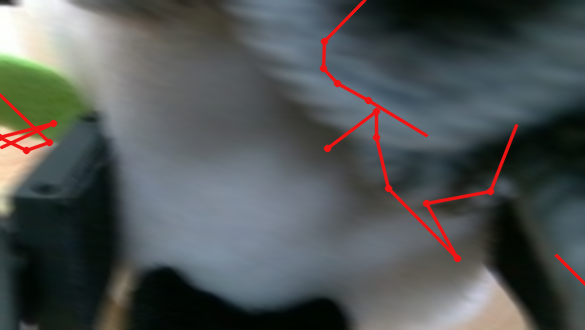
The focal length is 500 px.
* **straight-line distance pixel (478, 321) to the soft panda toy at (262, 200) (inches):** 4.5
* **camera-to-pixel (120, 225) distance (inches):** 3.2
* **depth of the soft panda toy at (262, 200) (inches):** 3.2
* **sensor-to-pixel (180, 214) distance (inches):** 2.9
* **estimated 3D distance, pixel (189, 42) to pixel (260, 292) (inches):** 1.5
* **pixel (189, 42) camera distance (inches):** 2.9
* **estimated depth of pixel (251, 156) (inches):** 3.1
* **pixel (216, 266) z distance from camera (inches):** 2.9
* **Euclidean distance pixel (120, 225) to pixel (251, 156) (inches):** 1.0
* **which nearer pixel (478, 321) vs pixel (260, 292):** pixel (260, 292)
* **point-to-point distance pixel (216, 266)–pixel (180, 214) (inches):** 0.4
